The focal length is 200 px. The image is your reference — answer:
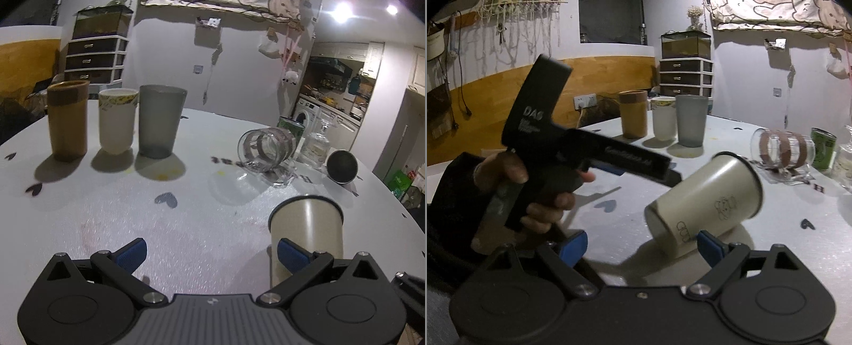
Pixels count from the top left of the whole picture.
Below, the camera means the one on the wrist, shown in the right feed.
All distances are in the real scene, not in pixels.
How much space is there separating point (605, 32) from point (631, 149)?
1444 millimetres

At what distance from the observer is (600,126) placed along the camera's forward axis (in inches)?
24.03

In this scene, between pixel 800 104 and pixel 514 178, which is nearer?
pixel 514 178

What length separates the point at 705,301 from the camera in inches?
1.94

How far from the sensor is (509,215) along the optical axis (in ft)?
0.448

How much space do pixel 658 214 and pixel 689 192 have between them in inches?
1.16

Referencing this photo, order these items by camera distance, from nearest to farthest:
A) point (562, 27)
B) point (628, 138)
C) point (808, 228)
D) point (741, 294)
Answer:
1. point (741, 294)
2. point (808, 228)
3. point (628, 138)
4. point (562, 27)

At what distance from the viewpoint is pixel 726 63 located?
40.75 inches

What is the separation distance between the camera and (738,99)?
1.100 metres

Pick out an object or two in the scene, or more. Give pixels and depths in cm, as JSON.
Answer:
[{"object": "cup", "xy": [706, 204], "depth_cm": 14.8}]

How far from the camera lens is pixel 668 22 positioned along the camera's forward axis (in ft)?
3.734

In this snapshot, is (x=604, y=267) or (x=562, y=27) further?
(x=562, y=27)

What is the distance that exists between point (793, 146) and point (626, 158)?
308 millimetres

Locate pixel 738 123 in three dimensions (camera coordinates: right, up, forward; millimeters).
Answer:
(326, 209, 606)

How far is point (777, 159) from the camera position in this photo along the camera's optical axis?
0.282m

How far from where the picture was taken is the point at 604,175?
1.059ft

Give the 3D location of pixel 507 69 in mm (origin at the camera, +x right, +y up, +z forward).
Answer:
(-737, 620, 741)

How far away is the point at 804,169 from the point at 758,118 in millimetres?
938
